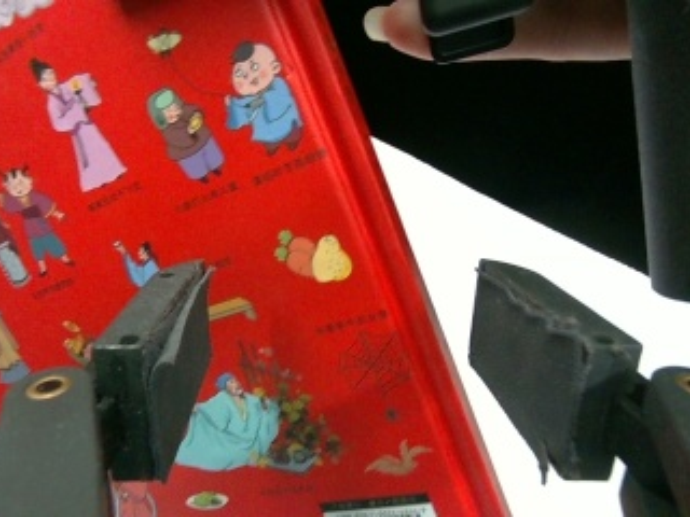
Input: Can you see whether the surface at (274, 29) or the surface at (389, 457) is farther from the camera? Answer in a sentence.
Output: The surface at (389, 457) is farther.
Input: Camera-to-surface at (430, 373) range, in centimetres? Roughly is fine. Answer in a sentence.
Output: I'd say 10 centimeters.
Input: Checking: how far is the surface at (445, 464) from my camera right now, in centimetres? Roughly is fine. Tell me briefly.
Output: Roughly 11 centimeters from the viewpoint.
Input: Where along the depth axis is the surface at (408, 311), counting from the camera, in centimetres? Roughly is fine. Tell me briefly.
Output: 10 centimeters, roughly.
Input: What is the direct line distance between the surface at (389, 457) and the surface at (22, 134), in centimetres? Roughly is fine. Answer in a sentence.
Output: I'd say 12 centimeters.
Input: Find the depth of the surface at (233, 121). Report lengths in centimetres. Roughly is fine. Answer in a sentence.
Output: It's roughly 9 centimeters from the lens.
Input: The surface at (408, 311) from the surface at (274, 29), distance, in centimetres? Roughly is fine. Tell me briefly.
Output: About 6 centimeters.
